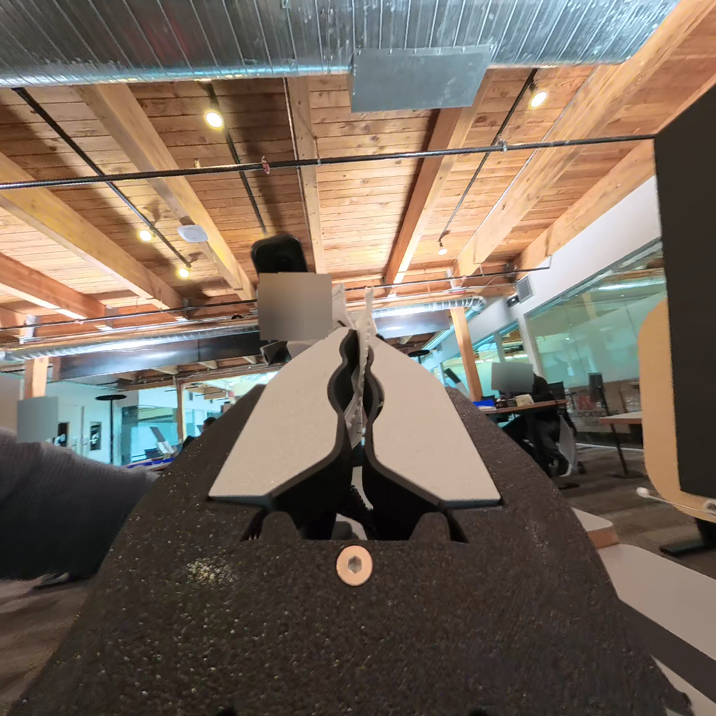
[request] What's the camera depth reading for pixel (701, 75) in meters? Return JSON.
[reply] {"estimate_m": 2.67}
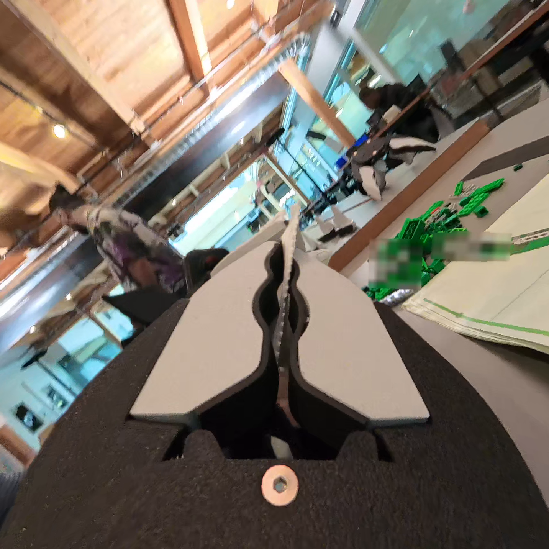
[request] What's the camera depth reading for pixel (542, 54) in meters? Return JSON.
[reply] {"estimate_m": 1.63}
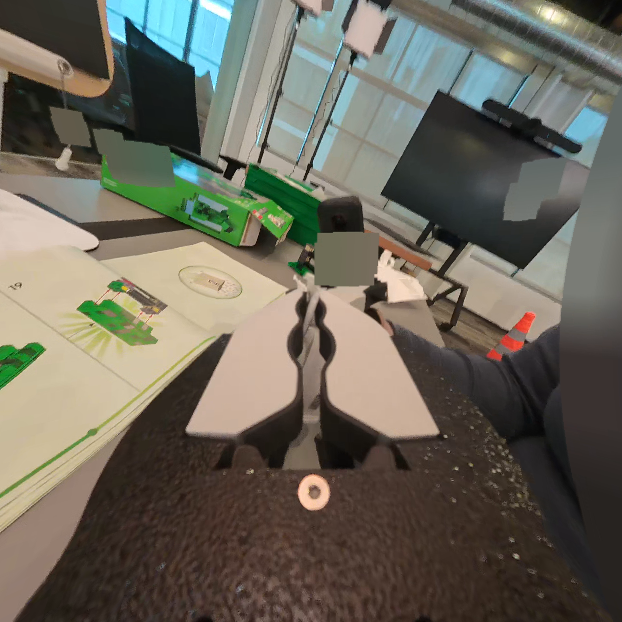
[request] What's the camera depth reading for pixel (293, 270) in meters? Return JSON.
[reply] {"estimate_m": 0.55}
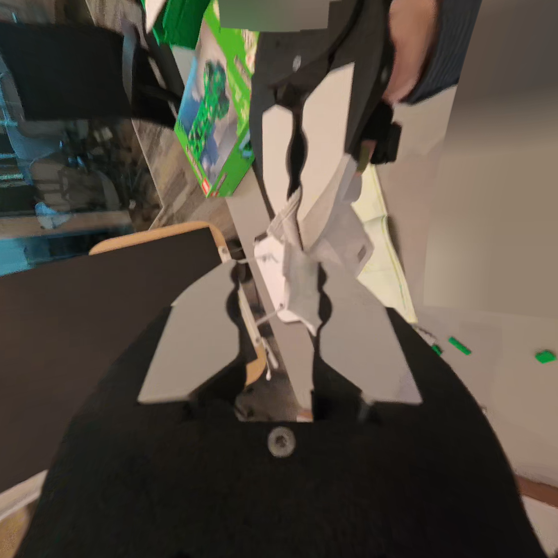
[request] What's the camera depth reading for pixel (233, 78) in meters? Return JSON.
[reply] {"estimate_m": 0.43}
